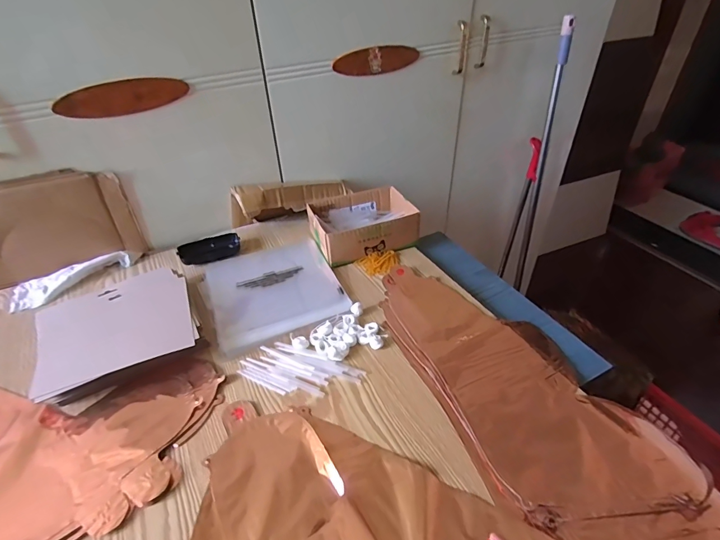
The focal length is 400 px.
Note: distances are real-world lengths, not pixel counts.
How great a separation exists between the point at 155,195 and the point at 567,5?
1098mm

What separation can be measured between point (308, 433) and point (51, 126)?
0.601m

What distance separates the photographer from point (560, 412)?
1.568 feet

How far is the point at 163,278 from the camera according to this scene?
64.9cm

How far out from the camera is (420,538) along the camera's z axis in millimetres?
383

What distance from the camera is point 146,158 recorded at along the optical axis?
70.5 cm

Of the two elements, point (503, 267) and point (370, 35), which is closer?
point (370, 35)

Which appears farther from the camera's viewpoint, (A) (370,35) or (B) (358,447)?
(A) (370,35)

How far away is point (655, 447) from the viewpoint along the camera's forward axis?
0.452 m

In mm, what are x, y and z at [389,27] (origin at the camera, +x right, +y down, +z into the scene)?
(74, -598, 989)

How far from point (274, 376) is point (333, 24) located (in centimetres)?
91.9

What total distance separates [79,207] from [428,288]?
0.616m

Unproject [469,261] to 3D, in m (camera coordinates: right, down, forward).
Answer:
(0.204, -0.015, 0.741)

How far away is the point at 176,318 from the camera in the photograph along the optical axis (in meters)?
0.588

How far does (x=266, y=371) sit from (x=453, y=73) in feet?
2.513

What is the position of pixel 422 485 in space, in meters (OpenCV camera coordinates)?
(0.066, 0.228, 0.419)

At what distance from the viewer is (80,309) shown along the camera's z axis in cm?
60.0

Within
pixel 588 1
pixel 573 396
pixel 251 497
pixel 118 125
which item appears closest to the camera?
pixel 251 497

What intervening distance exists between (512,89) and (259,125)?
0.649 metres

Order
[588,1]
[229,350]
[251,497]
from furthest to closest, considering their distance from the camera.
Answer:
[588,1] → [229,350] → [251,497]

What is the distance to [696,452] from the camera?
2.445ft

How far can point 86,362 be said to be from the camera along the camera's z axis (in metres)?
0.526
